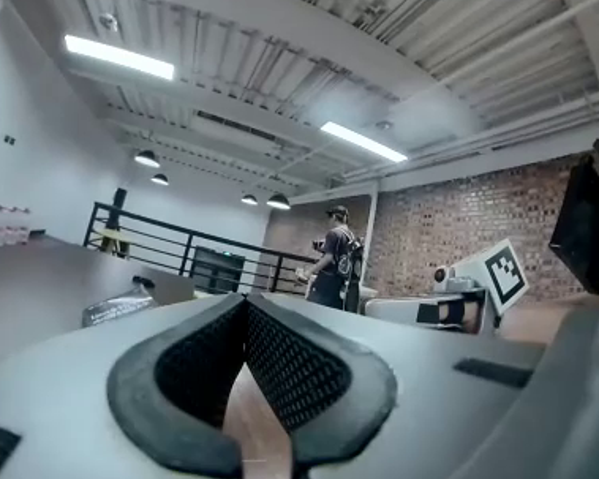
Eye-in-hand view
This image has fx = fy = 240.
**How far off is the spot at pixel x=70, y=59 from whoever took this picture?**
~175.5 cm

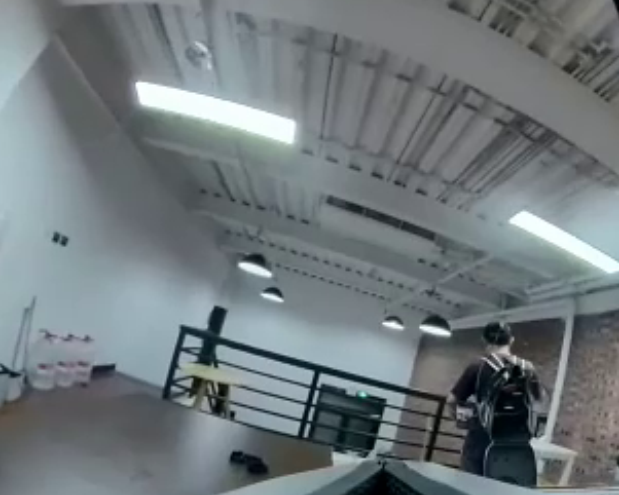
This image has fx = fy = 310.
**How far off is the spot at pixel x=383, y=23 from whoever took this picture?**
~148.5 cm

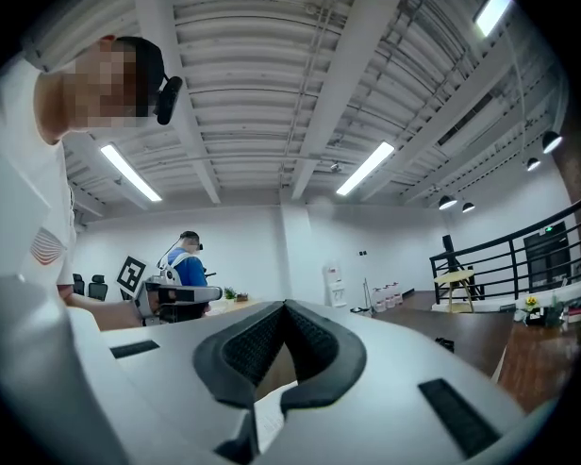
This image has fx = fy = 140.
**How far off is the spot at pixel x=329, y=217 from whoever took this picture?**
~329.2 cm

